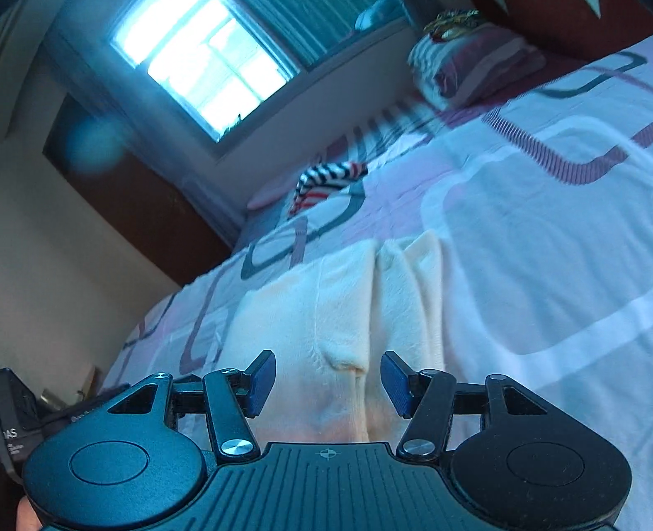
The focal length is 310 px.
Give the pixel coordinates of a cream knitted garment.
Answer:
(328,312)

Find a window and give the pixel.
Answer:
[204, 67]

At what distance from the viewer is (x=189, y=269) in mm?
2592

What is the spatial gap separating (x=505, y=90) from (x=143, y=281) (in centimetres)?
294.0

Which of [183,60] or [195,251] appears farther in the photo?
[195,251]

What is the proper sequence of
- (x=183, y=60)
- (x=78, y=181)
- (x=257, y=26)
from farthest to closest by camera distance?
(x=78, y=181)
(x=183, y=60)
(x=257, y=26)

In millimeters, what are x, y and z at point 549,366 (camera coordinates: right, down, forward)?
(129, 56, 137)

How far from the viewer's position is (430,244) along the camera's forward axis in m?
0.259

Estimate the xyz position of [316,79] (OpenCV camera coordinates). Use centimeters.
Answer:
(-6.0, -113.9, 165.0)

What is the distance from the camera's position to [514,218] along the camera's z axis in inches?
8.97

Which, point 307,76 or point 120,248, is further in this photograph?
point 120,248

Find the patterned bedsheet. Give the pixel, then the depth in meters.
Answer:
(536, 254), 0.193 meters

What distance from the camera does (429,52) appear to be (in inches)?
43.37

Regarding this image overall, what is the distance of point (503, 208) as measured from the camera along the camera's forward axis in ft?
0.794

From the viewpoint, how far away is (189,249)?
243.9 cm

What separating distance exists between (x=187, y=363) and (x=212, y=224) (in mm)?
1853

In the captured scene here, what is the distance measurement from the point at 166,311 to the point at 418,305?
2.174ft

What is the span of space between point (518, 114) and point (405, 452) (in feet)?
1.416

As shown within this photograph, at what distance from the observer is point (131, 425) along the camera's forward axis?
0.177ft

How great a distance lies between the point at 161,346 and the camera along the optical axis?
55.6 cm
